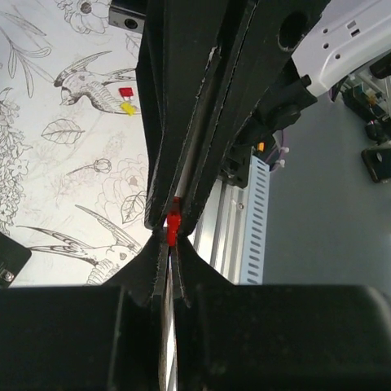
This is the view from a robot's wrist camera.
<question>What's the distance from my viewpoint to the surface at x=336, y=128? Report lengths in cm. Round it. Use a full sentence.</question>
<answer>The camera sees the surface at x=336, y=128 at a depth of 70 cm.</answer>
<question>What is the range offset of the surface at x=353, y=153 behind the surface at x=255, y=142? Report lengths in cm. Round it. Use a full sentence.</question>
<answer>The depth gap between the surface at x=255, y=142 and the farther surface at x=353, y=153 is 21 cm.</answer>
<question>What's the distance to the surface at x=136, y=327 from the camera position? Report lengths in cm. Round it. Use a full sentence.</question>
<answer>The distance between the lens and the surface at x=136, y=327 is 5 cm.</answer>
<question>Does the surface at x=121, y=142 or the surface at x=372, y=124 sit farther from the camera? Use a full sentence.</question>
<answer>Of the surface at x=121, y=142 and the surface at x=372, y=124, the one sitting further away is the surface at x=372, y=124.</answer>
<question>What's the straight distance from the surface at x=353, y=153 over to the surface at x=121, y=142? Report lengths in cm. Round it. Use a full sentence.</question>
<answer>A straight line from the surface at x=353, y=153 to the surface at x=121, y=142 would be 53 cm long.</answer>
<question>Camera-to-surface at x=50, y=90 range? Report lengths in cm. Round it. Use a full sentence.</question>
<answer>The camera is separated from the surface at x=50, y=90 by 37 cm.</answer>
